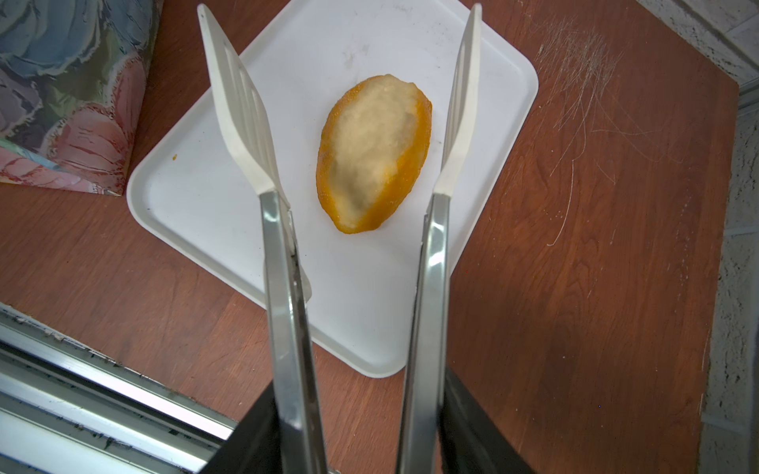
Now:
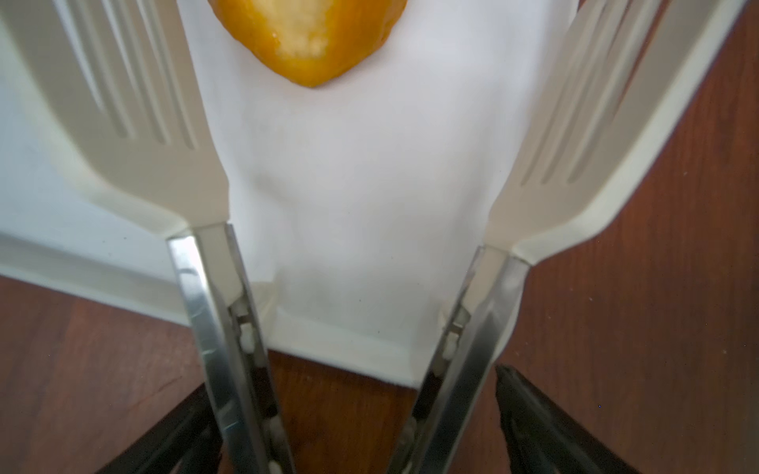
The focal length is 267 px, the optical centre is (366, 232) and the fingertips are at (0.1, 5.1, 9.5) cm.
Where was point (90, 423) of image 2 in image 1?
[225, 348]
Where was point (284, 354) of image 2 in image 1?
[315, 347]
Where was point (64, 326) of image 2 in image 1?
[226, 304]
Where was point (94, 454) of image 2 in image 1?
[223, 361]
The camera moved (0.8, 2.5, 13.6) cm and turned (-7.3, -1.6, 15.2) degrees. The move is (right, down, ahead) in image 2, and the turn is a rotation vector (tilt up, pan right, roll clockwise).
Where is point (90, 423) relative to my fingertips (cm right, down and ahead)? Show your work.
Same point in image 1: (225, 348)
Lens distortion: small
Without the rotation = (225, 348) rotated by (7.3, 1.6, -15.2) degrees = (270, 338)
Disparity in x = 270 − 90 = 180 px
Pixels from centre = 270 − 366 = -96 px
Depth = (focal length × move right − pixels from centre × move ahead) ÷ disparity = (267 × 0.8 − (-96) × 13.6) ÷ 180 = (213.6 − (-1305.6)) ÷ 180 = 1519.2 ÷ 180 = 8.4 cm
Right of the camera ≈ -8.7 cm
Down from the camera ≈ 5.7 cm
From the fingertips = (right, down, depth) − fingertips = (-8.7, 5.7, 8.4) − (0.1, 5.1, 9.5) = (-8.8, 0.6, -1.1) cm
Would the fingertips close on that exact spot? no
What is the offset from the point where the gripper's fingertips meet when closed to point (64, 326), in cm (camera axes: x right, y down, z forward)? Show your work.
Same point in image 1: (226, 304)
Lens distortion: small
Without the rotation = (226, 304) rotated by (7.3, 1.6, -15.2) degrees = (258, 300)
Disparity in x = 258 − 64 = 194 px
Pixels from centre = 258 − 366 = -108 px
Depth = (focal length × move right − pixels from centre × move ahead) ÷ disparity = (267 × 0.8 − (-108) × 13.6) ÷ 194 = (213.6 − (-1468.8)) ÷ 194 = 1682.4 ÷ 194 = 8.7 cm
Right of the camera = (x − centre x) × depth ÷ focal length = (64 − 366) × 8.7 ÷ 267 = -9.8 cm
Down from the camera = (y − centre y) × depth ÷ focal length = (326 − 232) × 8.7 ÷ 267 = 3.1 cm
From the fingertips = (right, down, depth) − fingertips = (-9.8, 3.1, 8.7) − (0.1, 5.1, 9.5) = (-9.9, -2.0, -0.8) cm
Would the fingertips close on that exact spot? no
